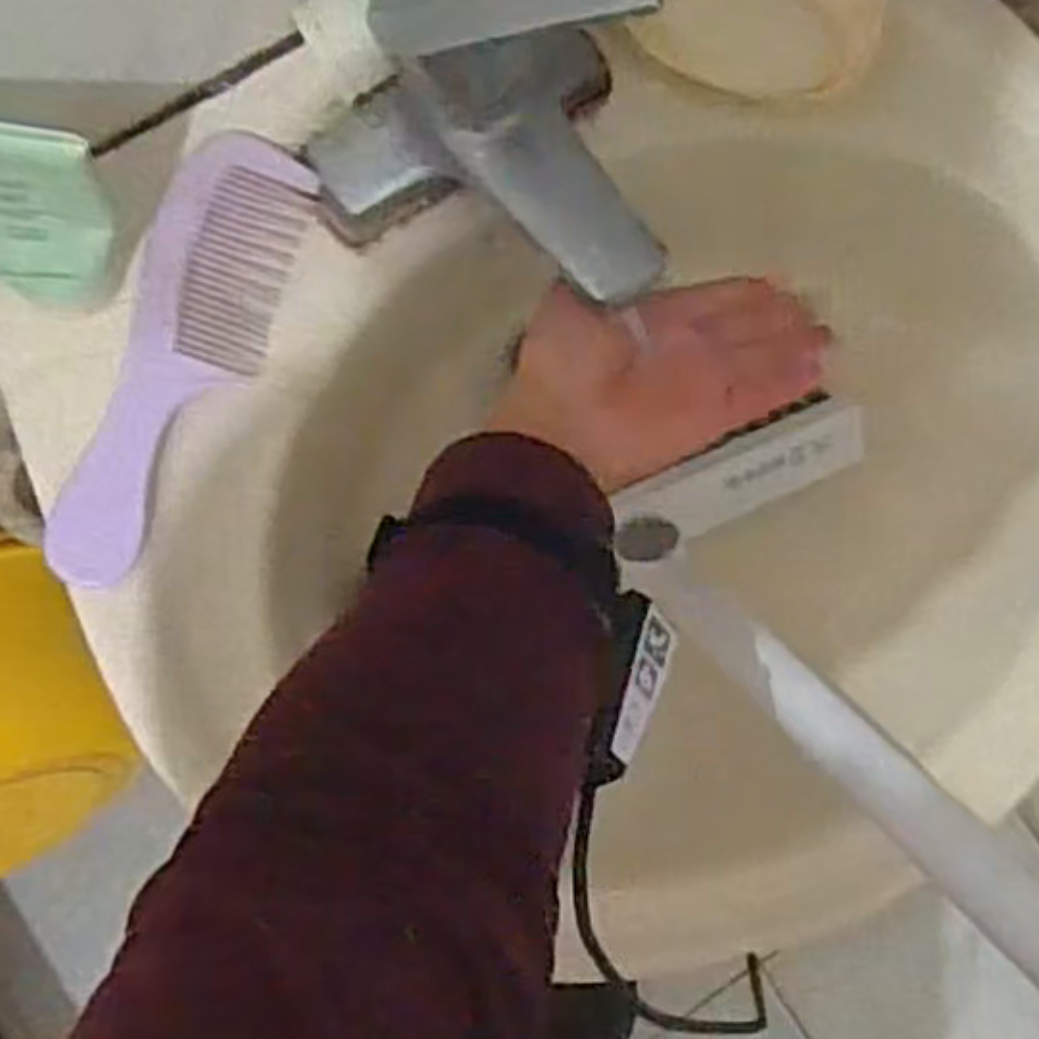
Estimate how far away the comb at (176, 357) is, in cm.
49.4
